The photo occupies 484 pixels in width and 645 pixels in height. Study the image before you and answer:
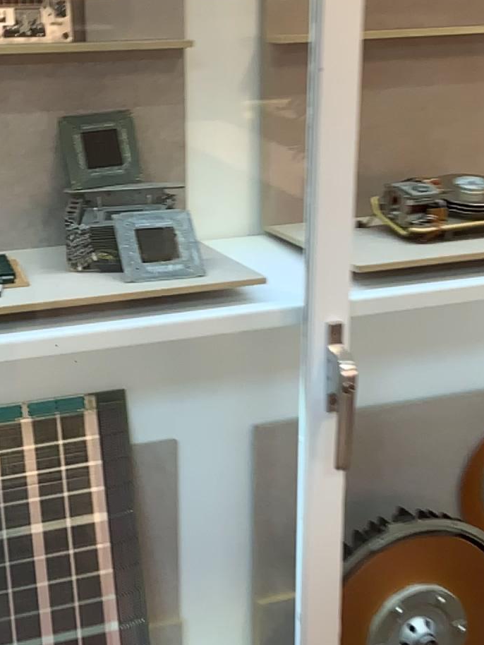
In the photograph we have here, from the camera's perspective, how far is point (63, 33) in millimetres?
1416

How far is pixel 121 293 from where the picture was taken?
1.40 metres

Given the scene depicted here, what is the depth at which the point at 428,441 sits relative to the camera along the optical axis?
2.01 m

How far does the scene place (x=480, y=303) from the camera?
1.99 meters

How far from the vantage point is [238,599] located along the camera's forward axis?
1.95 m

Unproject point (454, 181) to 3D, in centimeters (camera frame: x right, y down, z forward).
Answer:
(34, -22, 180)

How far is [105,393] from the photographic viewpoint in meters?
1.75

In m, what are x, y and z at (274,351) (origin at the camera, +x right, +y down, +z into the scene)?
(0.05, 0.05, 1.87)

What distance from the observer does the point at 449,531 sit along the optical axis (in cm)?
190

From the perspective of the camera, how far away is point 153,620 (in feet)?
6.03

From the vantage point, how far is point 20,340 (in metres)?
1.33

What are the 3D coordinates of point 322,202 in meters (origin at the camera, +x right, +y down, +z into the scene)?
(0.10, -0.15, 1.43)
